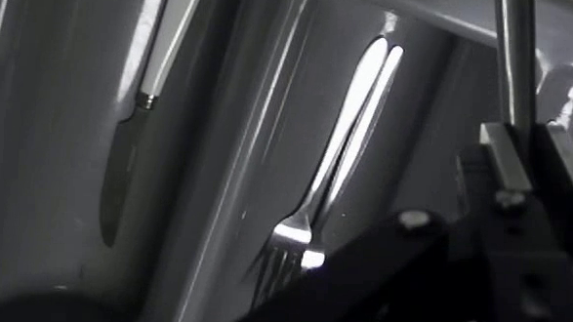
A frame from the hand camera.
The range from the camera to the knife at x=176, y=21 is 0.40 m.
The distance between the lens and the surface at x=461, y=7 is 0.30 m.
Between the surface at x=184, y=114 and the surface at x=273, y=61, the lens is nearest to the surface at x=273, y=61.
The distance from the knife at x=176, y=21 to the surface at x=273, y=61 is 0.11 m.
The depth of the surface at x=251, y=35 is 0.35 m.
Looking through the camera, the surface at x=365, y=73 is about 0.41 m away.
